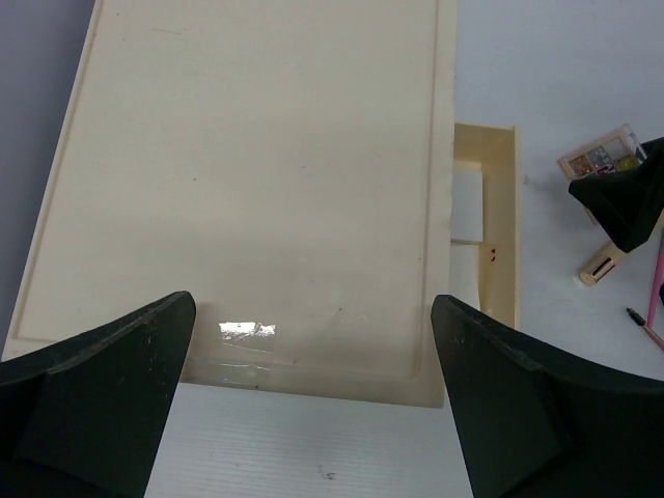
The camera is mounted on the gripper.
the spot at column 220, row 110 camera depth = 180 mm.
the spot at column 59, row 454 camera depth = 77 mm.
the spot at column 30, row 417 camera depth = 69 mm.
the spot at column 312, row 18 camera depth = 191 mm.
